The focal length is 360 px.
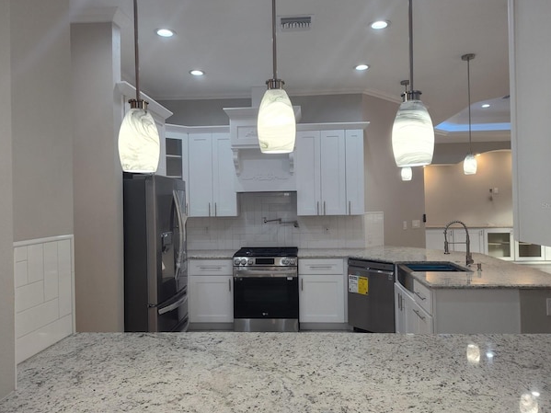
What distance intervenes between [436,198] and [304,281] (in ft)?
17.4

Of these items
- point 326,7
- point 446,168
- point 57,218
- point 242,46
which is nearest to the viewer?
point 57,218

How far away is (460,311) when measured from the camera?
2.41 meters

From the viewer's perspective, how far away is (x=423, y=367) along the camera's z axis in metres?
1.15

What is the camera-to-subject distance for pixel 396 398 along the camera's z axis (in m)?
0.97

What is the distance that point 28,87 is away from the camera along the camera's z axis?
52.6 inches

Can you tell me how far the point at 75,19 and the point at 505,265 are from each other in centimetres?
388

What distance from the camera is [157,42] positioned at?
3.12 m

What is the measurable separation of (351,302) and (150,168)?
315cm

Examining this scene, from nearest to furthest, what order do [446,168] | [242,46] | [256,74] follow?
1. [242,46]
2. [256,74]
3. [446,168]

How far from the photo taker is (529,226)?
42.6 inches

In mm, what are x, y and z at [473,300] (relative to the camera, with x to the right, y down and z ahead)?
(1315, 623, 2397)

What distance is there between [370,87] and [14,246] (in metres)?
4.01

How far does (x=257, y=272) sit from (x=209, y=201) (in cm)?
105

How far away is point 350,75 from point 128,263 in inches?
115

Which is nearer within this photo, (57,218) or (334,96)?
(57,218)

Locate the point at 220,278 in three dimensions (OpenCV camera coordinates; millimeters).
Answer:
(-615, 801, 4086)

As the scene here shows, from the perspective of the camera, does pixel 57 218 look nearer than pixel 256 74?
Yes

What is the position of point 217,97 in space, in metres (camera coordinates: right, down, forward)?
(-0.73, -1.37, 4.59)

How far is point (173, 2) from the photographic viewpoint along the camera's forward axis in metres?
2.52

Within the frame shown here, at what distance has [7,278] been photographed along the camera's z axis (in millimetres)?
1106

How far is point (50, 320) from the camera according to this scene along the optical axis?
1.40m

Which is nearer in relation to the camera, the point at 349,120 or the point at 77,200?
the point at 77,200
